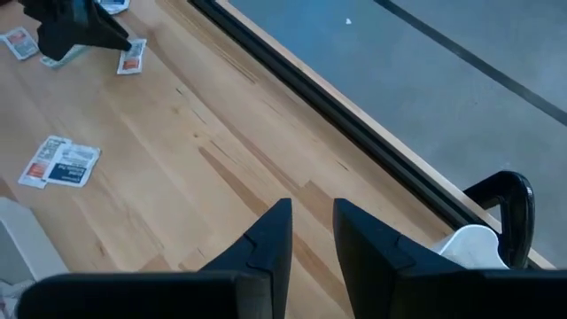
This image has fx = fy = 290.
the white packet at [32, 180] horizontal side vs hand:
left
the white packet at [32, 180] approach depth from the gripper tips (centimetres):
19.2
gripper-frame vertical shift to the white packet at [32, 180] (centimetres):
7.8 down
